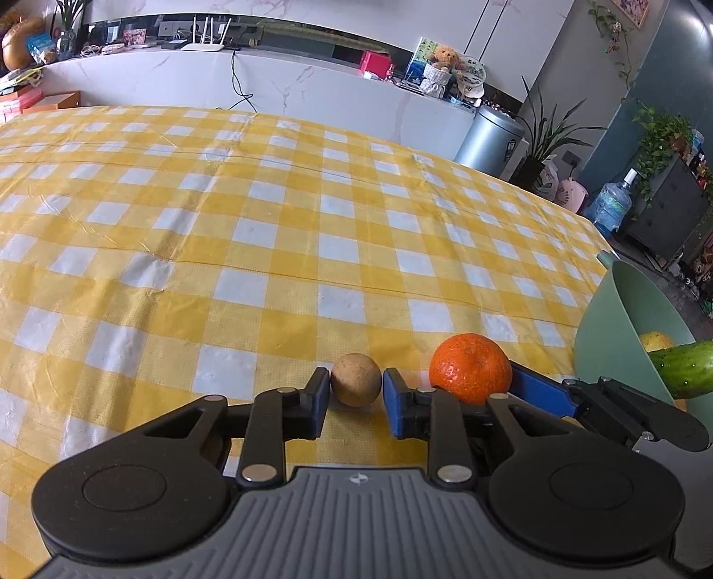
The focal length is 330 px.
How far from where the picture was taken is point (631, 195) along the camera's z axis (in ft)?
6.051

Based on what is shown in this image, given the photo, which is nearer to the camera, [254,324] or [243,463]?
[243,463]

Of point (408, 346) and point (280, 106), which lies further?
point (280, 106)

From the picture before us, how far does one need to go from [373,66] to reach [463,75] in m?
0.501

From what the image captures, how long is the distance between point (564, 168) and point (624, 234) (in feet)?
2.720

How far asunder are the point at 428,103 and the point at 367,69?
0.353 m

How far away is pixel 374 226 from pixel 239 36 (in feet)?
5.529

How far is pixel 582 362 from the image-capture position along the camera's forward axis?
8.46 inches

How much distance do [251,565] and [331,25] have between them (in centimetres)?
188.4

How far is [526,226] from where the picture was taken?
40.1cm

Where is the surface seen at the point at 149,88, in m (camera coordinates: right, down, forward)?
(-1.018, -1.020, 1.145)

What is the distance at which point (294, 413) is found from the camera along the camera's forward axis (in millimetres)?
102

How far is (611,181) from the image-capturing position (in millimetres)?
2002

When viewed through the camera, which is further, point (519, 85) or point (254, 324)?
point (519, 85)

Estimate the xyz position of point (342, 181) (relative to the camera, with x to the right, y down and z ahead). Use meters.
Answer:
(-0.016, -0.115, 0.317)

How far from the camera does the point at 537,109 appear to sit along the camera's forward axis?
1.623 meters

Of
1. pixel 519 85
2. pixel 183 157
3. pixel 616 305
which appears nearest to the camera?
pixel 616 305

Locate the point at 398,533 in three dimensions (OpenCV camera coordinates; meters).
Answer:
(0.007, 0.039, 0.045)

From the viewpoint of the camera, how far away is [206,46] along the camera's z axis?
1.121m

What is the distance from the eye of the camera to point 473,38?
1.327m

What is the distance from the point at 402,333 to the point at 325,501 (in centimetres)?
16.1

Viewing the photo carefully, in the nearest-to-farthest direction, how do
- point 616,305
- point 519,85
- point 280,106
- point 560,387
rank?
point 560,387, point 616,305, point 280,106, point 519,85

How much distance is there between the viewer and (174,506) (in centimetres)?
4.5
